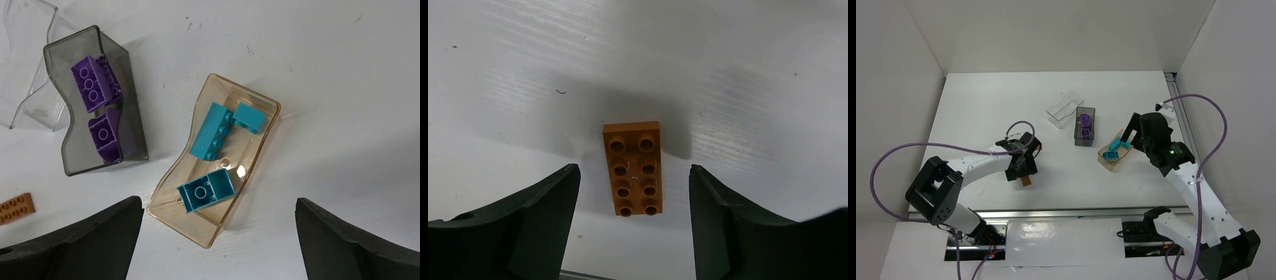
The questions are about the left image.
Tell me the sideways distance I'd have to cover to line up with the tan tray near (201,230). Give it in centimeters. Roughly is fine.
Looks like 3 cm left.
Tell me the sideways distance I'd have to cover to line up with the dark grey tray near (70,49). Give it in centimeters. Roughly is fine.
Looks like 19 cm left.
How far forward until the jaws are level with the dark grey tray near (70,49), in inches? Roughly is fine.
Close to 10 in.
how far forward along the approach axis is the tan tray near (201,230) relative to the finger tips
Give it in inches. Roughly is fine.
About 3 in, forward only.
